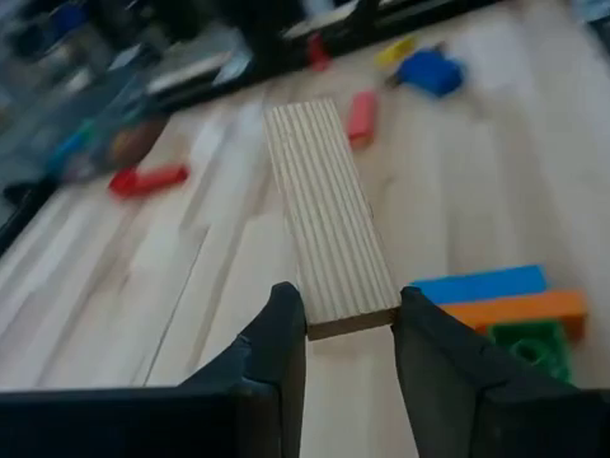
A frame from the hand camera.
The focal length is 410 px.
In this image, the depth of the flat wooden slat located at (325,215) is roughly 112 mm.
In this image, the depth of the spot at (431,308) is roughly 89 mm.
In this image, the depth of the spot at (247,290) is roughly 328 mm.
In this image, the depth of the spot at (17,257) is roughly 548 mm.
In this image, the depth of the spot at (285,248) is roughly 341 mm.
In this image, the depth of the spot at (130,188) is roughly 512 mm.
